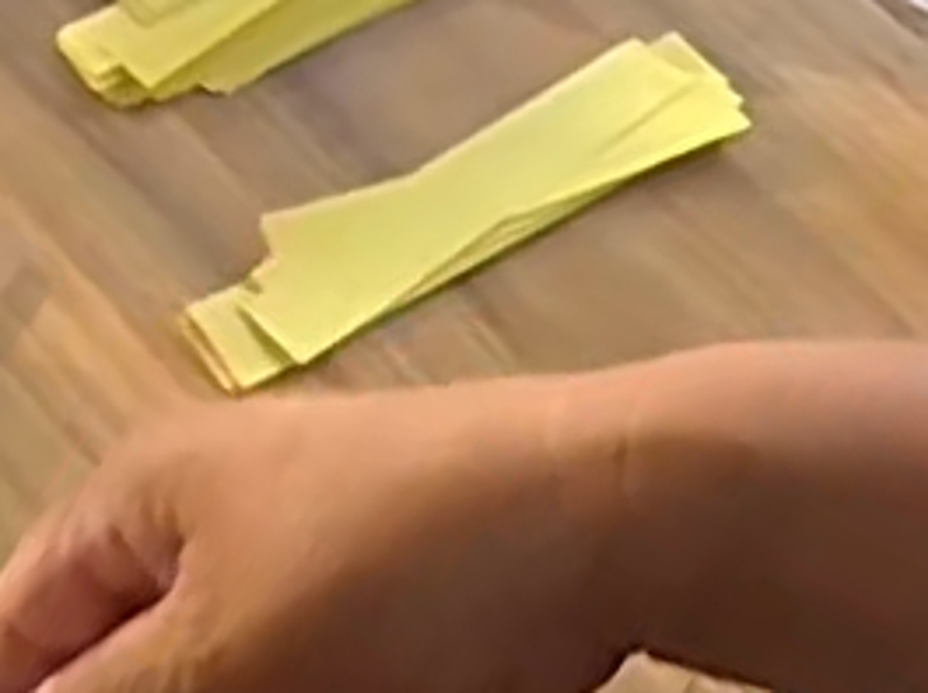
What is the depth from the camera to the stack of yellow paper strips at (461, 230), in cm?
43.6
